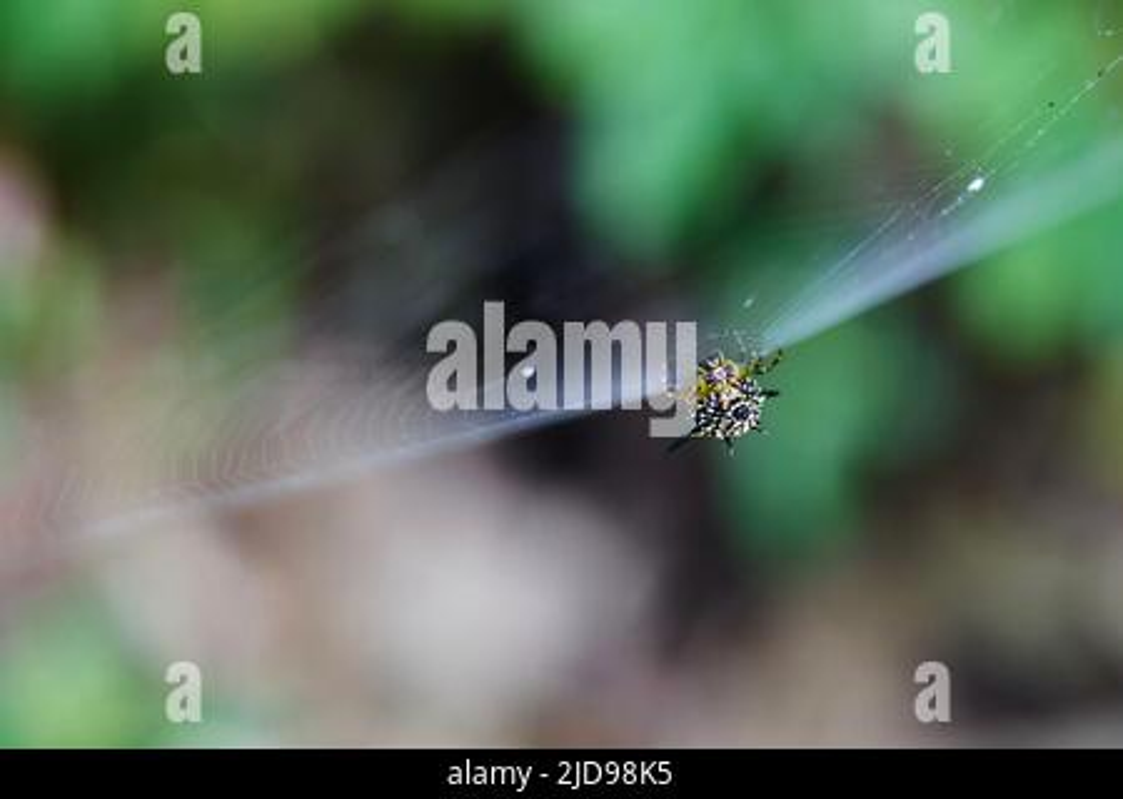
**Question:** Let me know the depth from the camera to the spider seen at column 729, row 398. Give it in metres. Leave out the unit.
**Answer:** 0.168

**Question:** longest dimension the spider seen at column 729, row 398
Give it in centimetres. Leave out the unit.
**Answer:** 1.2

